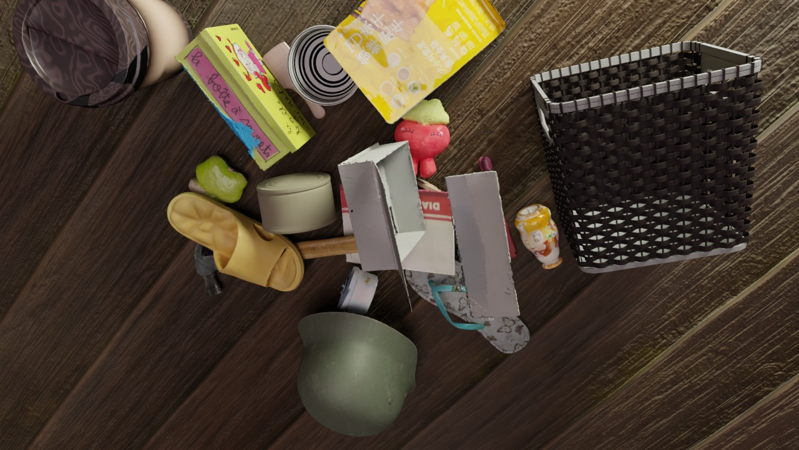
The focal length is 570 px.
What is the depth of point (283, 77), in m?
0.949
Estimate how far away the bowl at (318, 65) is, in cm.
91.1
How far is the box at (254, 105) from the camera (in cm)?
91.8
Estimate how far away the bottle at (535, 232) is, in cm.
97.1
